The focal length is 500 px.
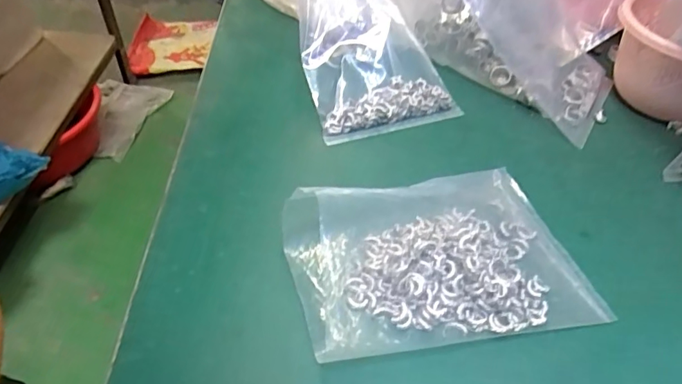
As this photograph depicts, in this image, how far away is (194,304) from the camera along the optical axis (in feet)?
1.052

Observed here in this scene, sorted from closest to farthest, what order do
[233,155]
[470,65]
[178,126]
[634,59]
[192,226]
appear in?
[192,226]
[233,155]
[634,59]
[470,65]
[178,126]

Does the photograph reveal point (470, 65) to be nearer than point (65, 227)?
Yes

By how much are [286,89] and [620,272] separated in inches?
13.21

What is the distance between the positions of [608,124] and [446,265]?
27.8 centimetres

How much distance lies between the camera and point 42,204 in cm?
133.1

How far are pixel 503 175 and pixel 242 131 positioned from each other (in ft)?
0.761

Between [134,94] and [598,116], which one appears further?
[134,94]

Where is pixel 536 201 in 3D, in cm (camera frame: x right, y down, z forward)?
(15.7, 0.8, 40.0)

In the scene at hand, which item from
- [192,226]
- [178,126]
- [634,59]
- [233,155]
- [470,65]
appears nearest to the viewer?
[192,226]

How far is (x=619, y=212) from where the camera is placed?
403mm

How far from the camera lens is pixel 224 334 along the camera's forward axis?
0.308m

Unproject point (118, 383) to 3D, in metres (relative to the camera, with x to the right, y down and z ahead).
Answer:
(-0.125, 0.107, 0.280)

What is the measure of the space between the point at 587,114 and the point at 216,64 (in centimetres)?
38.0

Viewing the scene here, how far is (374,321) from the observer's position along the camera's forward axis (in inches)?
12.46

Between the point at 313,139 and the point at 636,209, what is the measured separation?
0.277 meters

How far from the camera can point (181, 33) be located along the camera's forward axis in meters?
2.027

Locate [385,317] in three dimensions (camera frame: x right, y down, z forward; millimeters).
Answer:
(28, 80, 317)

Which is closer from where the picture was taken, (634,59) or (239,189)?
(239,189)

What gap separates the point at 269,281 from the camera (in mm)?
336

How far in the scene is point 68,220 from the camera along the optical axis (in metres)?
1.311

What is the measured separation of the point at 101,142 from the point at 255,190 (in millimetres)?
1320

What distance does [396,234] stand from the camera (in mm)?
365
